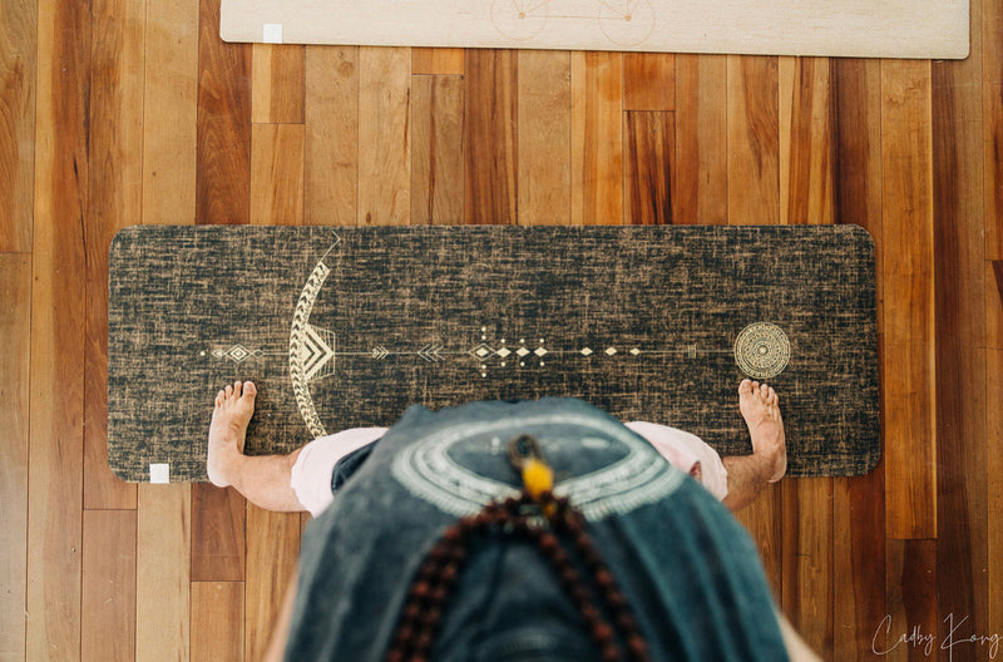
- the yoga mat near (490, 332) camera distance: 164.0 cm.
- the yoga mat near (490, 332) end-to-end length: 181.0 cm.
